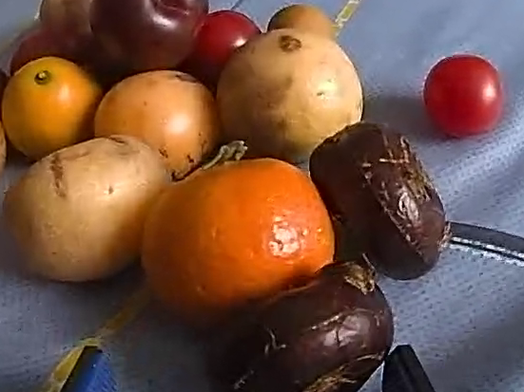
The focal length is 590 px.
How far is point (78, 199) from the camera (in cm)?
14.2
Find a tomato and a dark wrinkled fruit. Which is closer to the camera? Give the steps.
Tomato: at (461, 92), depth: about 17.5 cm
Dark wrinkled fruit: at (381, 199), depth: about 13.4 cm
Depths: 13.4 < 17.5
Closer: dark wrinkled fruit
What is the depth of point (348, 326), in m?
0.111
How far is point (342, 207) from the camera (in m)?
0.137
